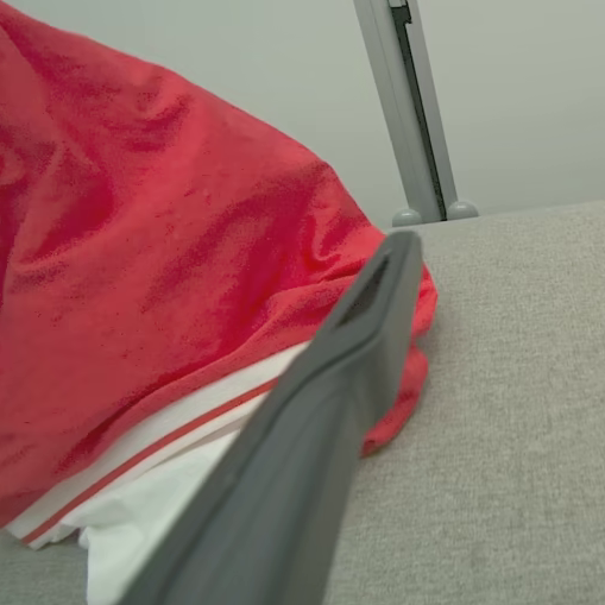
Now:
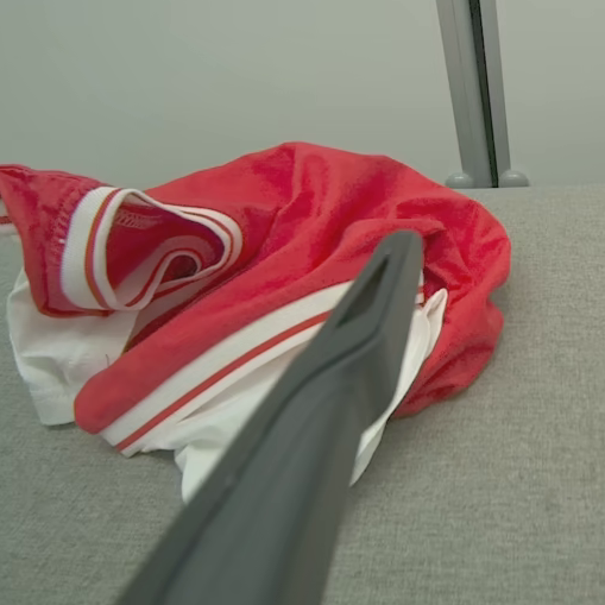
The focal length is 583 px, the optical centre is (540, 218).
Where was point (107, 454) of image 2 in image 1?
[9, 551]
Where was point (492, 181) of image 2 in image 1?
[441, 214]
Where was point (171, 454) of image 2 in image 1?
[77, 536]
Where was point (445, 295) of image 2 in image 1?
hidden
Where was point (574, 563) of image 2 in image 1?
out of view
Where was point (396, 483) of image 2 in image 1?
hidden
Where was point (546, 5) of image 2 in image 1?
[473, 35]
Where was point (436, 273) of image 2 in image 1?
hidden
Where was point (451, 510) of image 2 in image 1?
[370, 577]
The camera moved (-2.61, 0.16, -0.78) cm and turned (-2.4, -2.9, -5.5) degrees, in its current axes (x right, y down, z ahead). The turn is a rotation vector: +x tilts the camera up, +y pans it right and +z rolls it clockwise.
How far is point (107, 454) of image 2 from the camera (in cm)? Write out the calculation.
Same point in image 1: (9, 551)
Lens distortion: too large to triangulate
Estimated depth: about 23.9 cm
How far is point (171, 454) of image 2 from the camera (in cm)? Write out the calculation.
Same point in image 1: (77, 536)
Lens distortion: too large to triangulate
Estimated depth: about 23.7 cm
